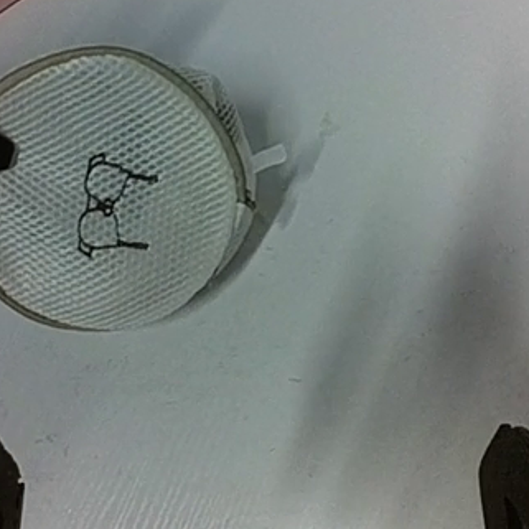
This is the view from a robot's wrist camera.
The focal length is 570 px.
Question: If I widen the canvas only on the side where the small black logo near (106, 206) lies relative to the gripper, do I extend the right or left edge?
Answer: left

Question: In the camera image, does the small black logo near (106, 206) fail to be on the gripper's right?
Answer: yes

